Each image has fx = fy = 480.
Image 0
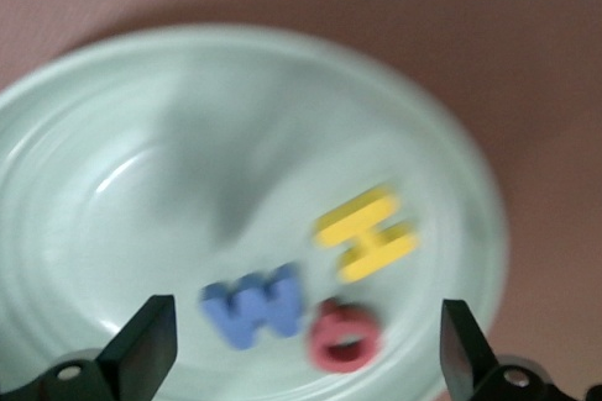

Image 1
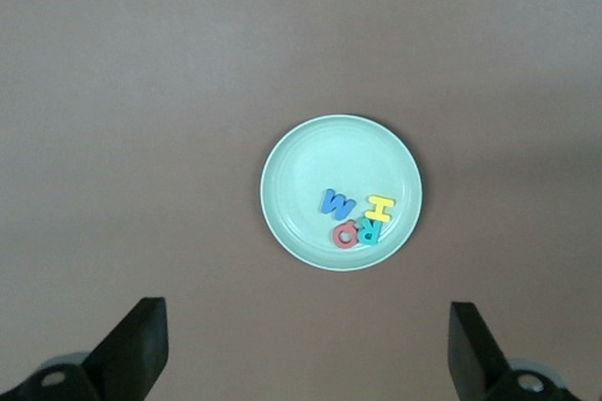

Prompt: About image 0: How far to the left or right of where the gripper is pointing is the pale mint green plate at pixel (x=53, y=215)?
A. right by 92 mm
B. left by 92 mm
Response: B. left by 92 mm

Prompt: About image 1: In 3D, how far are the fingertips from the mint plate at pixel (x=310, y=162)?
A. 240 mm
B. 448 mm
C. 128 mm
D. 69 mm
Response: B. 448 mm

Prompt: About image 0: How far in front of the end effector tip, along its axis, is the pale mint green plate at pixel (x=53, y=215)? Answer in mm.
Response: 9 mm

